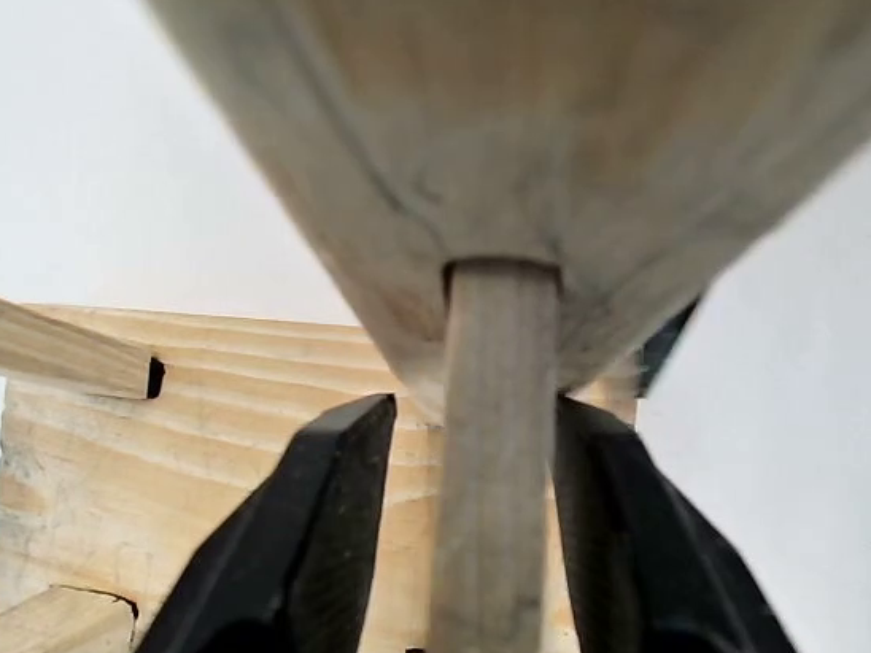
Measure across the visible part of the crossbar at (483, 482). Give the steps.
Physical span ≈ 1.3 cm
Endpoints: (442, 480), (546, 486)
Span in pixels = √((546 - 442)² + (486 - 480)²) = 104 px
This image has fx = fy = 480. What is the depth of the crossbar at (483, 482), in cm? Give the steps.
Distance from the camera = focal length · physical span / span in pixels = 480 · 1.3 / 104 = 6.0 cm
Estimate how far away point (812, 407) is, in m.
0.165
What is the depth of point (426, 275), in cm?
6.6
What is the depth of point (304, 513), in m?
0.062
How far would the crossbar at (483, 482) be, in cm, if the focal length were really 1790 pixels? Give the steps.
Distance from the camera = focal length · physical span / span in pixels = 1790 · 1.3 / 104 = 22.4 cm
